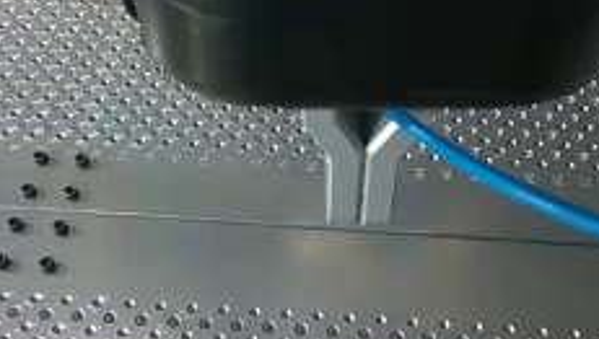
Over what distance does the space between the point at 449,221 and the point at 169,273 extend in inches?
7.67

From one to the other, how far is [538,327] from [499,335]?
26 mm

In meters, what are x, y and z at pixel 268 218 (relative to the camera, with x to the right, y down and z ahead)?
(-0.022, 0.034, 0.546)

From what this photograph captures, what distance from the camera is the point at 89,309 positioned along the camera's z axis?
49.8 centimetres

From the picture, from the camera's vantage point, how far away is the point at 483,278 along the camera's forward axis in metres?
0.518

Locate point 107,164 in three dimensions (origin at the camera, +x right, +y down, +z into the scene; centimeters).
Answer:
(-14.0, -0.4, 57.6)

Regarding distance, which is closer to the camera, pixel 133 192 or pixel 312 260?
pixel 312 260

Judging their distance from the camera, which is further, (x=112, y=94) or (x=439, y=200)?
(x=112, y=94)

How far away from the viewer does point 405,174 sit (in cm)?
57.6

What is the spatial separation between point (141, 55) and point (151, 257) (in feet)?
0.668

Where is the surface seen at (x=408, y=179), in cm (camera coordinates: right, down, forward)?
(7.9, 0.8, 57.2)

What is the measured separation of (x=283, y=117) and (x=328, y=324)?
18.2 cm

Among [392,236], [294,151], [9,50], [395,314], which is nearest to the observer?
[395,314]

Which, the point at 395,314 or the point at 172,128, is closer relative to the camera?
the point at 395,314

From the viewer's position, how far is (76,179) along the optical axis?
56.5 cm

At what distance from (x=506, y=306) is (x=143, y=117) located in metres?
0.301

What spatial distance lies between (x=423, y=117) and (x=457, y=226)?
4.16 inches

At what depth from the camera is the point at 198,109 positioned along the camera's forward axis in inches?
24.13

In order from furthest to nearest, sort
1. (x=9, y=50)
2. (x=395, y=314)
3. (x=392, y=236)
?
1. (x=9, y=50)
2. (x=392, y=236)
3. (x=395, y=314)

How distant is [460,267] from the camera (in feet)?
1.718

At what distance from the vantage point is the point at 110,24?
0.676 m

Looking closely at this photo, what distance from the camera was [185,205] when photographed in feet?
1.812

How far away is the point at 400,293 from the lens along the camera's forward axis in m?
0.510
